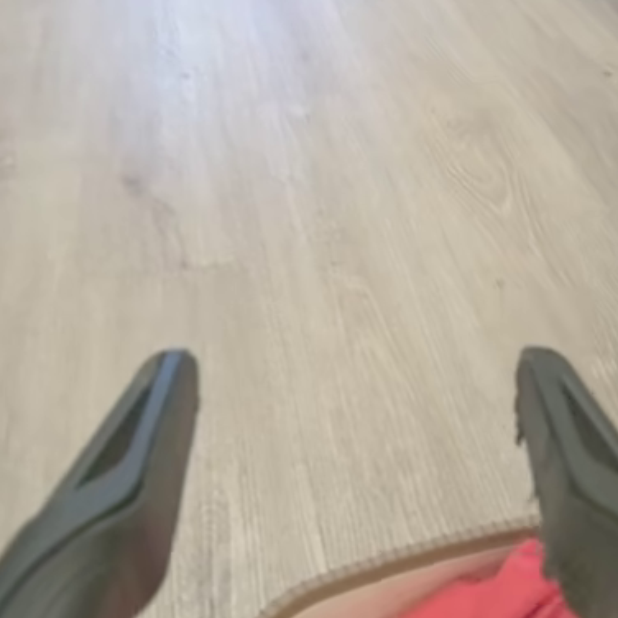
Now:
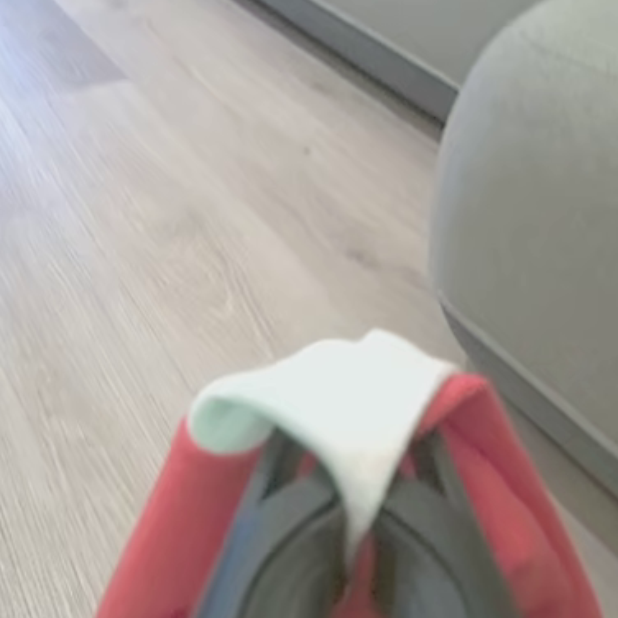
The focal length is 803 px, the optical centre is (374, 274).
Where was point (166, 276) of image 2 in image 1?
[452, 167]
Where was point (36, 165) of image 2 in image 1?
[349, 51]
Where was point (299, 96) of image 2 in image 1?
[605, 21]
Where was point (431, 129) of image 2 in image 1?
out of view
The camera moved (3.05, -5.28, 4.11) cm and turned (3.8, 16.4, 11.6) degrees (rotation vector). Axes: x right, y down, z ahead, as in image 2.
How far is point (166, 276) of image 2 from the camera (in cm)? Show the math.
In image 1: (452, 167)
Lens distortion: small
Without the rotation = (452, 167) rotated by (-3.8, -16.4, -11.6) degrees = (204, 229)
Shift in y = 229 - 276 = -47 px
Pixels from centre = 229 - 274 = -45 px
Depth = (focal length · move down - pixels from centre · move ahead) / shift = (803 · (-5.28) - (-45) · 4.11) / (-47) = (-4239.84 - (-184.95)) / (-47) = -4054.89 / (-47) = 86.3 cm
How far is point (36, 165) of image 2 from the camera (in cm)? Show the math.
In image 1: (349, 51)
Lens distortion: small
Without the rotation = (349, 51) rotated by (-3.8, -16.4, -11.6) degrees = (72, 130)
Shift in x = 72 - 36 = 36 px
Pixels from centre = 72 - 374 = -302 px
Depth = (focal length · move right - pixels from centre · move ahead) / shift = (803 · 3.05 - (-302) · 4.11) / 36 = (2449.15 - (-1241.22)) / 36 = 3690.37 / 36 = 102.5 cm
